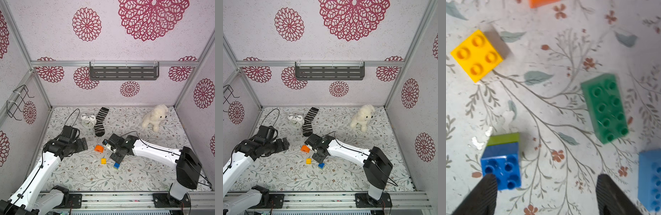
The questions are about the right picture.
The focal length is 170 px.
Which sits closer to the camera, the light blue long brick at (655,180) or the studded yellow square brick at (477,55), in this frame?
the studded yellow square brick
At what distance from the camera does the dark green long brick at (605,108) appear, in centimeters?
16.6 centimeters
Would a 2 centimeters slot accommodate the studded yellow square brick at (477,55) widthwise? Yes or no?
no
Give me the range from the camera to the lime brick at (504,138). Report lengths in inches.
6.7 inches
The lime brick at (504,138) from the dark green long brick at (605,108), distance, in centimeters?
10.7 centimeters
